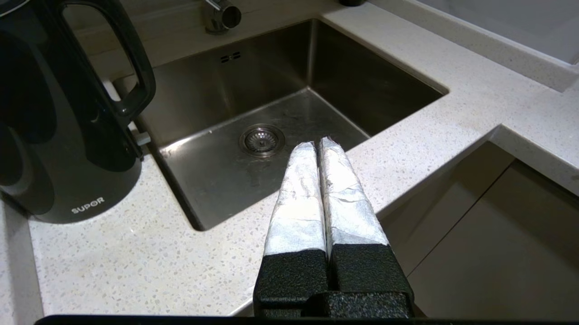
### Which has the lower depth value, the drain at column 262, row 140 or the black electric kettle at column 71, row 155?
The drain at column 262, row 140 and the black electric kettle at column 71, row 155 differ in depth, and the closer of them is the black electric kettle.

